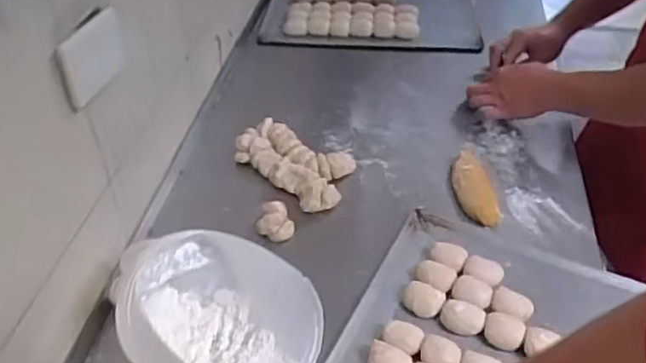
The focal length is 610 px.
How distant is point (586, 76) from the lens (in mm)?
852

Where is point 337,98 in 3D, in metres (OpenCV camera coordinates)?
(0.030, -0.177, 1.291)

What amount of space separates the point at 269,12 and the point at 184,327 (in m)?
0.786

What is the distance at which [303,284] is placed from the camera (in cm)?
63.1

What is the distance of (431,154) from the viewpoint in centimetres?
96.2

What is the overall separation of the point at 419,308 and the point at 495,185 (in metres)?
0.265

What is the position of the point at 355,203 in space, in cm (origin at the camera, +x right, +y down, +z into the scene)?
(4.8, 3.2, 89.1)

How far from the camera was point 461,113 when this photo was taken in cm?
104.3

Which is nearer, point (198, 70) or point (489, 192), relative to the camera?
point (489, 192)

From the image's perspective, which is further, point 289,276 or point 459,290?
point 459,290

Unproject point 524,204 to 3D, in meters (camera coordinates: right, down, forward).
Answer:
(0.289, 0.034, 0.868)

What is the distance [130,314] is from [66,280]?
14.8 centimetres

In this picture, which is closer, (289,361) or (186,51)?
(289,361)

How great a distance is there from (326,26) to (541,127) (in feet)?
1.806

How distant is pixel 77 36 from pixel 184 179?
0.343 meters

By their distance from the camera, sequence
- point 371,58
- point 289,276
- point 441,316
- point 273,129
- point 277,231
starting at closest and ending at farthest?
point 289,276, point 441,316, point 277,231, point 273,129, point 371,58

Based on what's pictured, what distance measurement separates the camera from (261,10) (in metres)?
1.265

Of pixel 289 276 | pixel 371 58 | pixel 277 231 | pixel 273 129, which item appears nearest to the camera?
pixel 289 276

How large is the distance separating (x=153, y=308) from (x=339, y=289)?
23.5 centimetres

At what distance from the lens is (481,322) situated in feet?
2.295

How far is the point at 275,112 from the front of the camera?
129.3 centimetres

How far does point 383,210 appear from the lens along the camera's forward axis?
0.886m

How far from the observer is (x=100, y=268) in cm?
73.5
